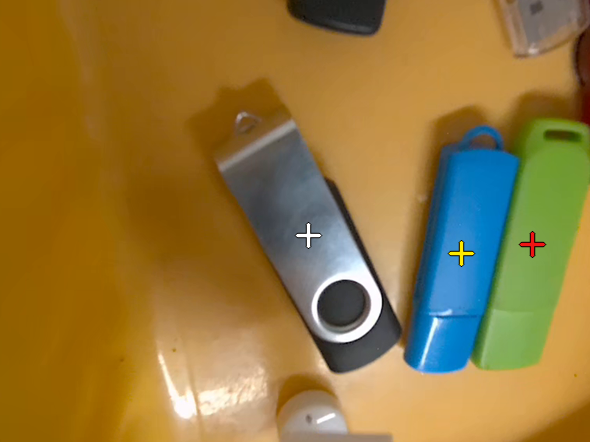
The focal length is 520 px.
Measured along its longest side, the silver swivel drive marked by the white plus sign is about 6.0 cm.
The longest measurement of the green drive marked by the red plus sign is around 5.9 cm.
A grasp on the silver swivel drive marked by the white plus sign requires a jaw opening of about 1.9 cm.
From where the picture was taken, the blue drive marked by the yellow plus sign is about 12.0 cm away.
